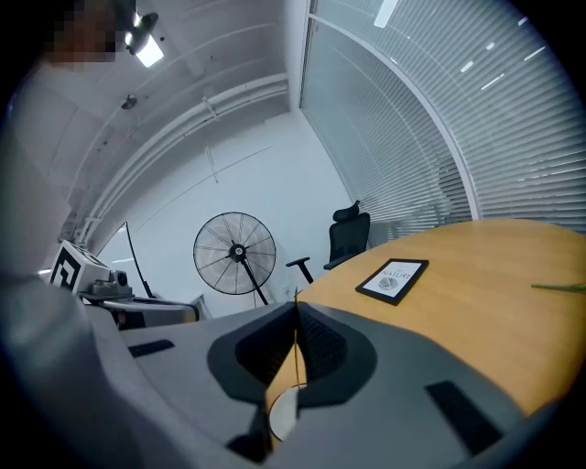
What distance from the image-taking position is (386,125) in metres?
0.587

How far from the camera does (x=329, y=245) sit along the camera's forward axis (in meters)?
1.561

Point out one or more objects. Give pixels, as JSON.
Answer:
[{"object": "thin gold metal spoon", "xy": [295, 340]}]

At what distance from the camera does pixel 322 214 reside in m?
1.552

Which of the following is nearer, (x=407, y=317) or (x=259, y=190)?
(x=407, y=317)

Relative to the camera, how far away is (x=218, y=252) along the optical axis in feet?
3.929

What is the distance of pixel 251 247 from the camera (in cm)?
129.0

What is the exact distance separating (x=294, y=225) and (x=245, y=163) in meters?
1.005

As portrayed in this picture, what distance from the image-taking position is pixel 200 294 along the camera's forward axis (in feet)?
5.075

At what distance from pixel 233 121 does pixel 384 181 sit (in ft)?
6.935

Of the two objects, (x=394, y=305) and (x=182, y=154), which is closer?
(x=394, y=305)

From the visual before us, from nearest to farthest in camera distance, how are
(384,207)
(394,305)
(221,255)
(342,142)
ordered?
(394,305)
(384,207)
(342,142)
(221,255)

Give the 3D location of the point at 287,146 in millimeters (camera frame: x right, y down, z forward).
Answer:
(-101, -1102, 1577)

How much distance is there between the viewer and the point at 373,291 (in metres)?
0.348

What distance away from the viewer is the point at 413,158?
1.793ft

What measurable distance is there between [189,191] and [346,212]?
1996 mm

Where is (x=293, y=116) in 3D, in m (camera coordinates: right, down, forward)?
(-0.022, -1.611, 1.579)

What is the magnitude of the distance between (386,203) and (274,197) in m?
1.159
